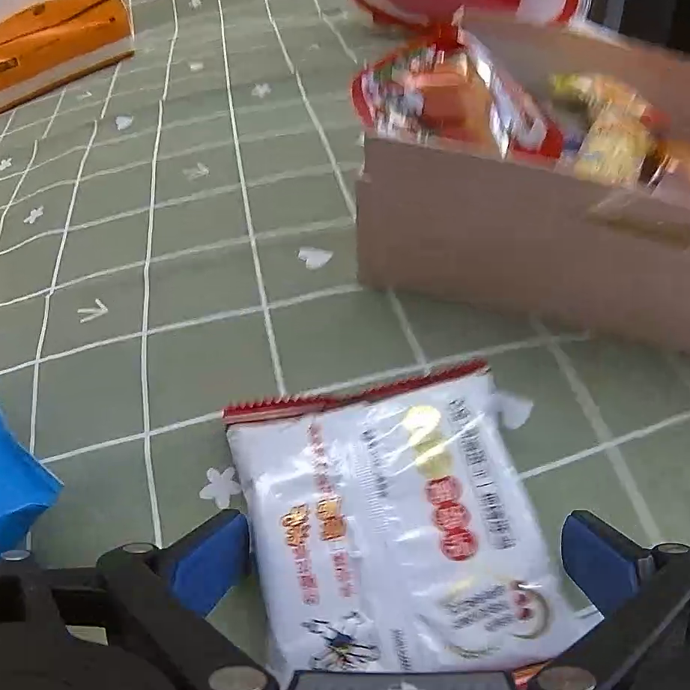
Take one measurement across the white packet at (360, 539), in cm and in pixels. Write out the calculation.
Real size ≈ 7.5 cm
Edges: (257, 563), (530, 502)
Apparent size = √((530 − 257)² + (563 − 502)²) = 280 px
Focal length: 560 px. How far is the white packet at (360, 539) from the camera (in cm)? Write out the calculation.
Distance from the camera = focal length × real size ÷ apparent size = 560 × 7.5 ÷ 280 = 15.0 cm
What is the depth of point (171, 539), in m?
0.159
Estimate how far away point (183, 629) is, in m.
0.065
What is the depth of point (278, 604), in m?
0.136
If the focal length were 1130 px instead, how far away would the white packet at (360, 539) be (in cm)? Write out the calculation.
Distance from the camera = focal length × real size ÷ apparent size = 1130 × 7.5 ÷ 280 = 30.3 cm
